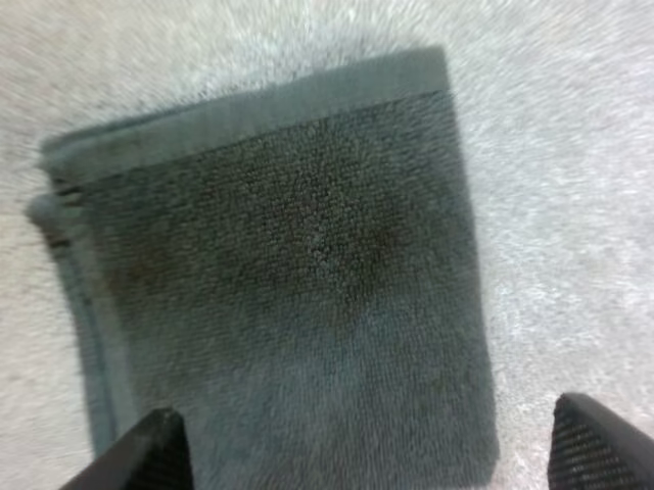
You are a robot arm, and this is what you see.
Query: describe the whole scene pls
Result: A dark grey-green cloth, folded into a rough rectangle, lies on a pale speckled surface. Dark, blurry gripper tips show at the bottom left and bottom right corners. Nothing else is in view.
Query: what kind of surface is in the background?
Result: pale, speckled grey-beige surface
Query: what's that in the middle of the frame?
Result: It's a folded dark grey-green towel.
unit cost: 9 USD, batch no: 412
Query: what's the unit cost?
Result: 9 USD
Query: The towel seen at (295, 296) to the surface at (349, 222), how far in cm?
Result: distance from the towel seen at (295, 296) to the surface at (349, 222) is roughly 3.3 cm
